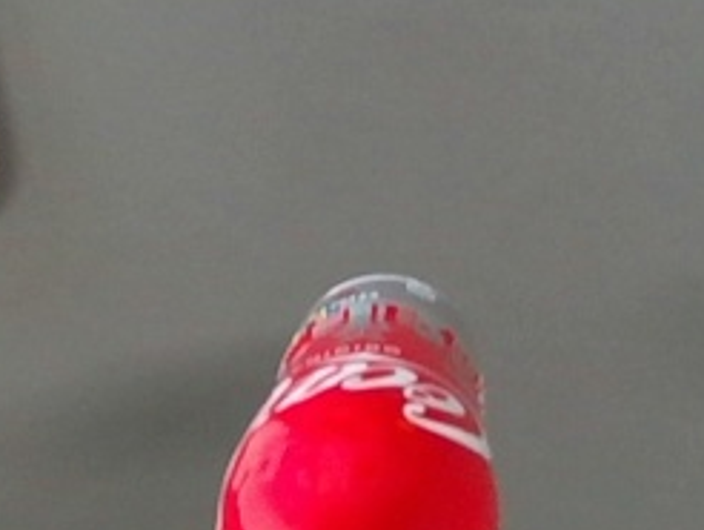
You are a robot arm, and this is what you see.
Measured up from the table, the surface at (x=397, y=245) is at 0.0 cm.
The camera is 50.7 cm above the table.
